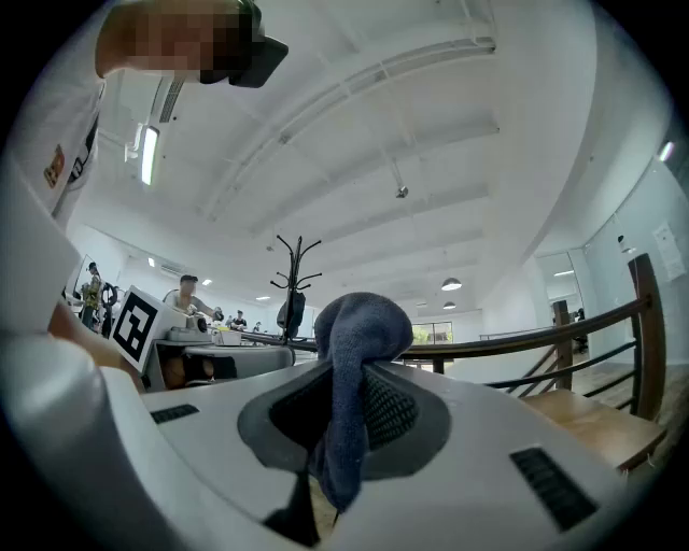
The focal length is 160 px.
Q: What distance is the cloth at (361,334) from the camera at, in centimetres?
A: 10.2 centimetres or so.
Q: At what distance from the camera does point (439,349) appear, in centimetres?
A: 83.5 centimetres.
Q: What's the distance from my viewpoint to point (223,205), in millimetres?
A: 3451 millimetres from the camera.
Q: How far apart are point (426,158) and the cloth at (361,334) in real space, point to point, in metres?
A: roughly 3.917 metres
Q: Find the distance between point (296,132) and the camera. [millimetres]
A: I'd estimate 2212 millimetres.
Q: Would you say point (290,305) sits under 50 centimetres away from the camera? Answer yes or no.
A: No.
